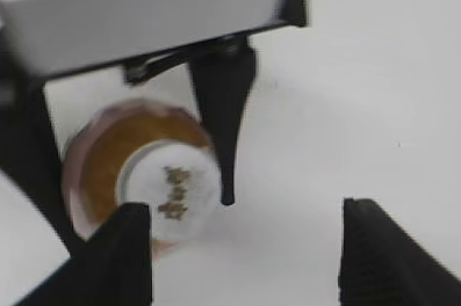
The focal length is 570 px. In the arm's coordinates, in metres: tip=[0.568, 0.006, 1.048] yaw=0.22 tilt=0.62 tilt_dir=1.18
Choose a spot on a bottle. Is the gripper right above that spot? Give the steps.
Bottle: at (108, 160)
Going straight down, the gripper lands at: (172, 221)
Gap right in the image ≈ -0.012 m
Gap up in the image ≈ 0.020 m
Image right, in the arm's axes = (cos(yaw), sin(yaw)) = (cos(0.22), sin(0.22)) = (0.976, 0.218)
Image up, in the arm's axes = (-sin(yaw), cos(yaw)) = (-0.218, 0.976)
Move = gap right × image right + gap up × image up = -0.012 × (0.976, 0.218) + 0.020 × (-0.218, 0.976) = (-0.016, 0.017) m
New position = tip + move = (0.568, 0.006) + (-0.016, 0.017) = (0.552, 0.023) m
Length of the move = √((-0.016)² + 0.017²) = 0.023 m
Lined up (within 0.02 m)? 0.023 ≥ 0.02, so no
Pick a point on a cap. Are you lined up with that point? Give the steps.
Cap: at (173, 192)
Going straight down, the gripper lands at: (172, 221)
Gap right in the image ≈ 0.001 m
Gap up in the image ≈ 0.009 m
Image right, in the arm's axes = (cos(yaw), sin(yaw)) = (cos(0.22), sin(0.22)) = (0.976, 0.218)
Image up, in the arm's axes = (-sin(yaw), cos(yaw)) = (-0.218, 0.976)
Move = gap right × image right + gap up × image up = 0.001 × (0.976, 0.218) + 0.009 × (-0.218, 0.976) = (-0.001, 0.009) m
New position = tip + move = (0.568, 0.006) + (-0.001, 0.009) = (0.567, 0.015) m
Length of the move = √((-0.001)² + 0.009²) = 0.009 m
Lined up (within 0.02 m)? 0.009 < 0.02, so yes
